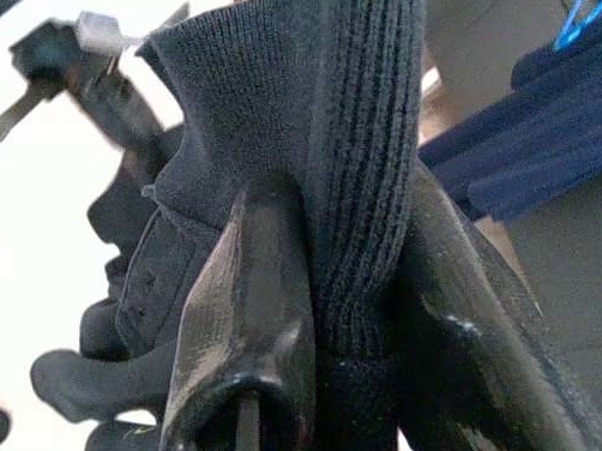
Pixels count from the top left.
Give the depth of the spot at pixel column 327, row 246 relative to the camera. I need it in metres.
Depth: 0.061 m.
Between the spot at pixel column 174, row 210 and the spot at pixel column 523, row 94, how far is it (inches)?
My estimate is 34.8 in.
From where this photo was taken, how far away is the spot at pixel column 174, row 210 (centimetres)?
Estimated at 14.6 cm.
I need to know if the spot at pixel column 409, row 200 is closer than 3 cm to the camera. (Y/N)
N
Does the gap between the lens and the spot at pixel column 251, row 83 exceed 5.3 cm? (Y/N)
Y
